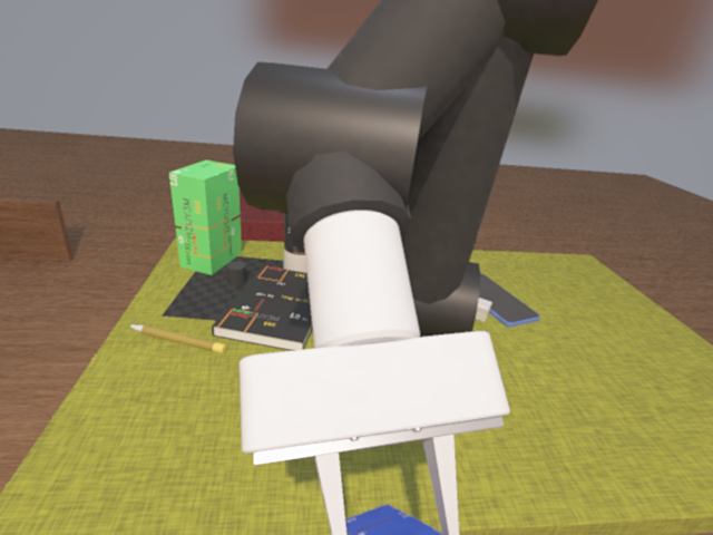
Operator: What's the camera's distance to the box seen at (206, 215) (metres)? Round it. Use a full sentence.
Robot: Looking through the camera, the box seen at (206, 215) is about 0.64 m away.
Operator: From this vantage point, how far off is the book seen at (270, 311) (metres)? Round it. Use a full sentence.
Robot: The distance from the camera to the book seen at (270, 311) comes out to 0.58 m.
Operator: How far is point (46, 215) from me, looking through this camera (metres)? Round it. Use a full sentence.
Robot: The distance from the camera to point (46, 215) is 2.01 m.
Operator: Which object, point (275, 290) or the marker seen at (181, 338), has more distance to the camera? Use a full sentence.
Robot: Between the marker seen at (181, 338) and point (275, 290), the one that lies farther from the camera is point (275, 290).
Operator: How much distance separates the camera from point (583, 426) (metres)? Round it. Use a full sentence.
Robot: Looking through the camera, point (583, 426) is about 0.47 m away.
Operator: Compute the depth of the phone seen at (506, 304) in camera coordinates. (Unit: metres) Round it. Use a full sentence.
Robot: The z-distance from the camera to the phone seen at (506, 304) is 0.68 m.
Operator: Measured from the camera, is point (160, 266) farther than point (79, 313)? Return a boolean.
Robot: false
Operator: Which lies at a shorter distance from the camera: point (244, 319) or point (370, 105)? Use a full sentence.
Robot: Between point (370, 105) and point (244, 319), the nearer to the camera turns out to be point (370, 105).
